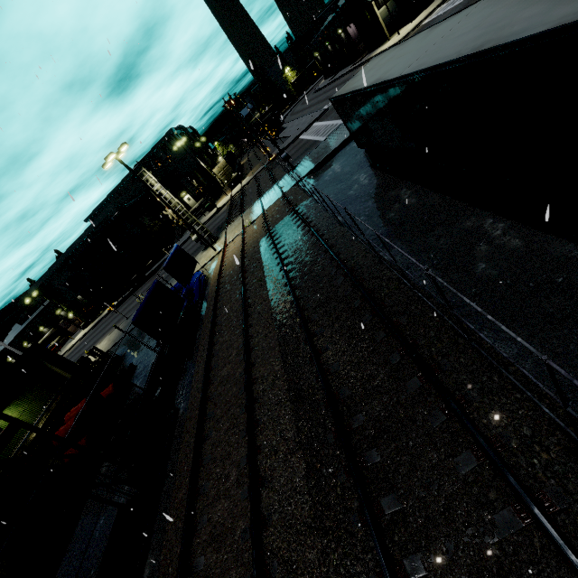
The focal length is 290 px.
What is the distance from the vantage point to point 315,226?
1411 centimetres

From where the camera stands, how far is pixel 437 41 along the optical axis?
753cm

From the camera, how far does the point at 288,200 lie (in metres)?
20.4

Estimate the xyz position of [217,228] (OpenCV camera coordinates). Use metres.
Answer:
(-8.49, -7.21, 34.19)

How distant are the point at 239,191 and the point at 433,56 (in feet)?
123

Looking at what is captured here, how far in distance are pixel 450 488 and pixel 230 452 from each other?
17.8ft

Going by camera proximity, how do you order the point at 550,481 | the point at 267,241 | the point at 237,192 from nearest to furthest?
the point at 550,481
the point at 267,241
the point at 237,192

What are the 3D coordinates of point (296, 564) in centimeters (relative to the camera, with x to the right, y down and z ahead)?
(13, 472, 494)

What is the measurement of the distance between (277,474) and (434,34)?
12.3 m

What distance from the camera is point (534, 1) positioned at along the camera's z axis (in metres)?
4.89

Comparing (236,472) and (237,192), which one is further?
(237,192)

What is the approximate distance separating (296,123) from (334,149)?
34253mm

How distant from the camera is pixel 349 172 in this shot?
17.5 m

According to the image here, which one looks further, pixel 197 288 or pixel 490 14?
pixel 197 288

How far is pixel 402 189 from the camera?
12.0 metres

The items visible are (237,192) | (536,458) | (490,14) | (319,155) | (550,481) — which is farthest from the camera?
(237,192)

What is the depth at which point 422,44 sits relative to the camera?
8477 mm

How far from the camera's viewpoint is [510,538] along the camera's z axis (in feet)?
11.7

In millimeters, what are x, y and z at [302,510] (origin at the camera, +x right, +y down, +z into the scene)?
(251, 4244, 5531)

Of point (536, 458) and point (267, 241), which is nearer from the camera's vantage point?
point (536, 458)

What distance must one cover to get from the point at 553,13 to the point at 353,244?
23.6 feet

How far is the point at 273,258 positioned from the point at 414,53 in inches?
377

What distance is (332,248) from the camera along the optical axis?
11453 mm
